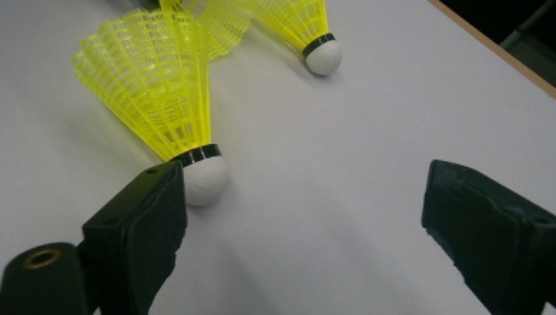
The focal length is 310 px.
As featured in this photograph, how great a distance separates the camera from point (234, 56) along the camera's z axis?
8.78 inches

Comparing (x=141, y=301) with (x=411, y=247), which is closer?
(x=141, y=301)

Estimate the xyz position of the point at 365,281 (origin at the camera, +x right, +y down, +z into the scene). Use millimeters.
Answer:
(44, 63, 156)

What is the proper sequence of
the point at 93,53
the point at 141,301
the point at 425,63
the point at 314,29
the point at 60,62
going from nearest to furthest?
the point at 141,301 → the point at 93,53 → the point at 60,62 → the point at 314,29 → the point at 425,63

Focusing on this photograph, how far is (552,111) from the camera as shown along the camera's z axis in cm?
33.2

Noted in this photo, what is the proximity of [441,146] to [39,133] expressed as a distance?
0.842ft

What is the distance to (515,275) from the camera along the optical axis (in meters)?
0.06

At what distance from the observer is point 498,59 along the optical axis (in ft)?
1.21

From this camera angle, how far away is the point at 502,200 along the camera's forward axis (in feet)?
0.23

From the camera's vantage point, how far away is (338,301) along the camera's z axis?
0.481 ft

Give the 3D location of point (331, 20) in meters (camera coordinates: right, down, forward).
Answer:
(0.051, -0.131, 0.296)

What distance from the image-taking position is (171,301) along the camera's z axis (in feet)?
0.41

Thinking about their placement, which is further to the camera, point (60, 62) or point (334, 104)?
point (334, 104)

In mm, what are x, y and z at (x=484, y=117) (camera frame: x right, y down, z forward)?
(188, -37, 282)

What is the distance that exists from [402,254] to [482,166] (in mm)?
122

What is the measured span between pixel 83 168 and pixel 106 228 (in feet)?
0.34

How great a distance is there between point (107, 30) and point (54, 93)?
2.63 inches

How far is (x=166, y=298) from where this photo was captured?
0.13 meters

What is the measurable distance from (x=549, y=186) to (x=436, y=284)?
0.17 metres

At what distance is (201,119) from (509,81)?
360mm

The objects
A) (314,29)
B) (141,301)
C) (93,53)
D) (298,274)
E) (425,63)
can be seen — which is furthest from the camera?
(425,63)

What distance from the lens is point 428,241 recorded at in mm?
182

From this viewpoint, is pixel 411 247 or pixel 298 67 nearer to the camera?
pixel 411 247
